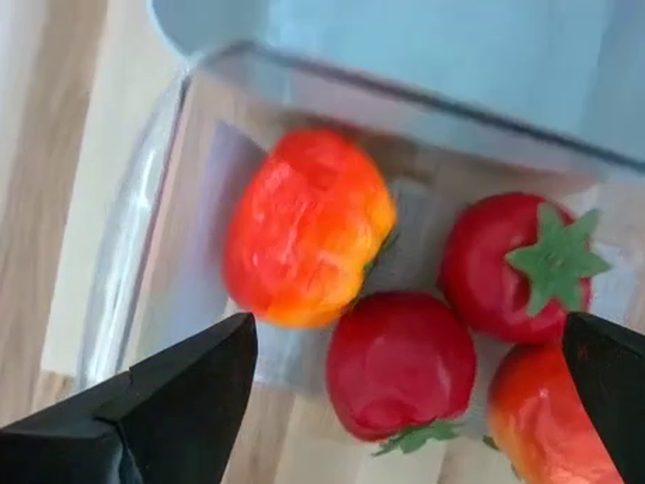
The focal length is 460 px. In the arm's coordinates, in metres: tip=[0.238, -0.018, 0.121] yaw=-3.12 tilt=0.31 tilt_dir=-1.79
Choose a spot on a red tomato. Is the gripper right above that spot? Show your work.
Red tomato: at (400, 352)
Spot straight below the gripper: (379, 294)
Gap right in the image ≈ 0.007 m
Gap up in the image ≈ -0.020 m
Image right, in the arm's axes = (cos(yaw), sin(yaw)) = (cos(-3.12), sin(-3.12)) = (-1.000, -0.022)
Image up, in the arm's axes = (-sin(yaw), cos(yaw)) = (0.022, -1.000)
Move = gap right × image right + gap up × image up = 0.007 × (-1.000, -0.022) + (-0.020) × (0.022, -1.000) = (-0.007, 0.020) m
Goal = tip + move = (0.238, -0.018) + (-0.007, 0.020) = (0.231, 0.002) m
Distance to move = √((-0.007)² + 0.020²) = 0.021 m
Lined up (within 0.02 m)? 0.021 ≥ 0.02, so no
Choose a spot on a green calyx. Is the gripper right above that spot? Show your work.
Green calyx: at (555, 261)
Spot straight below the gripper: (379, 294)
Gap right in the image ≈ 0.065 m
Gap up in the image ≈ 0.015 m
Image right, in the arm's axes = (cos(yaw), sin(yaw)) = (cos(-3.12), sin(-3.12)) = (-1.000, -0.022)
Image up, in the arm's axes = (-sin(yaw), cos(yaw)) = (0.022, -1.000)
Move = gap right × image right + gap up × image up = 0.065 × (-1.000, -0.022) + 0.015 × (0.022, -1.000) = (-0.065, -0.016) m
Goal = tip + move = (0.238, -0.018) + (-0.065, -0.016) = (0.173, -0.034) m
Distance to move = √((-0.065)² + (-0.016)²) = 0.067 m
Lined up (within 0.02 m)? 0.067 ≥ 0.02, so no
